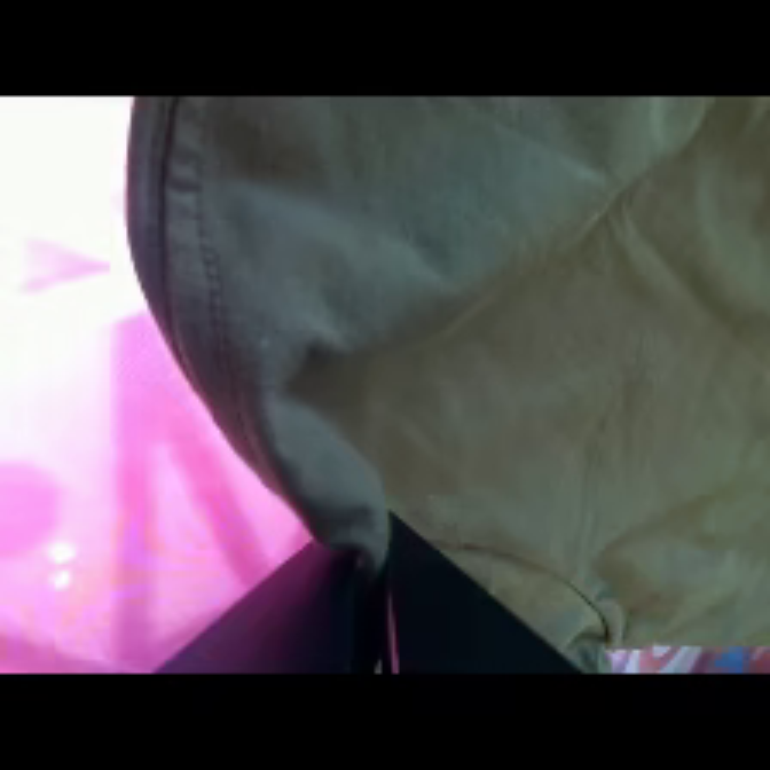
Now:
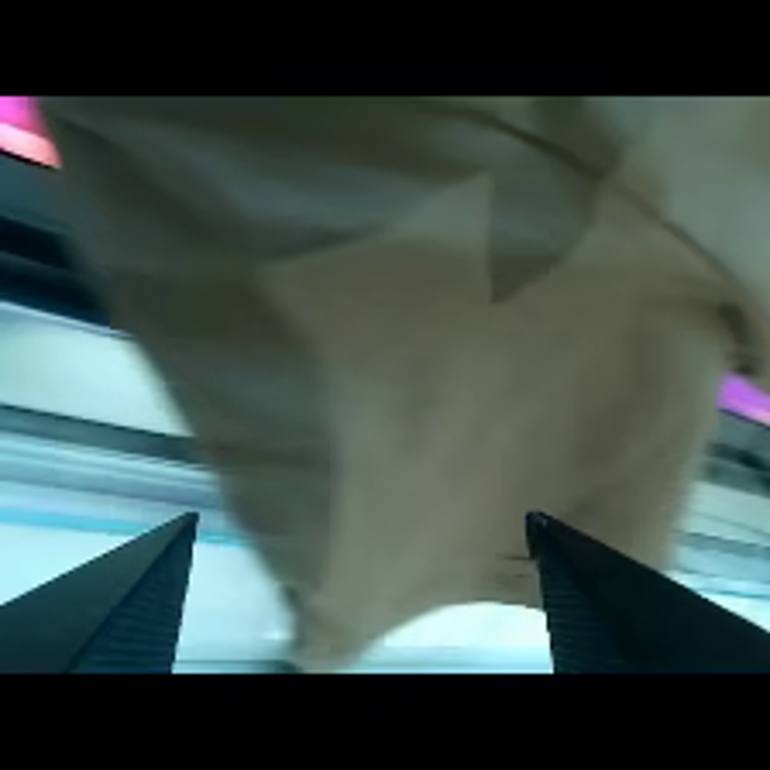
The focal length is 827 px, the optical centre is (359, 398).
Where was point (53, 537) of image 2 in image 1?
out of view
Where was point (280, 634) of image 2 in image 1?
out of view
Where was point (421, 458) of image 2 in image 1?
out of view
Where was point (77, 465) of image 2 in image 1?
out of view
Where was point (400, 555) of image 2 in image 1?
out of view
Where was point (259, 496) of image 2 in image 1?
out of view
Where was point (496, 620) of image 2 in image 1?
out of view
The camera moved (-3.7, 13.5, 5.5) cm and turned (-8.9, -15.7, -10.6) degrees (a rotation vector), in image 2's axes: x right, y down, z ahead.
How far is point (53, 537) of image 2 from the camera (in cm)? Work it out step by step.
Match in image 1: out of view, so can't triangulate
Depth by eye ≈ 21.2 cm
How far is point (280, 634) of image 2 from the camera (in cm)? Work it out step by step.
Match in image 1: out of view, so can't triangulate
Depth by eye ≈ 26.8 cm
